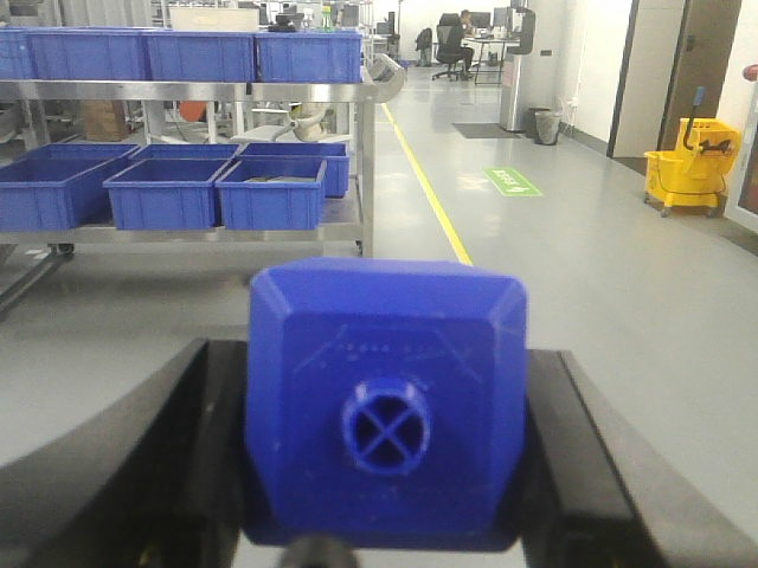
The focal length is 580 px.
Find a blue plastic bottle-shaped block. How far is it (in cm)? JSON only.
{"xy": [387, 372], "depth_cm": 8.7}
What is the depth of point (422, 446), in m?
0.085
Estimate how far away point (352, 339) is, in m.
0.087
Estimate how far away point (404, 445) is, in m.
0.085
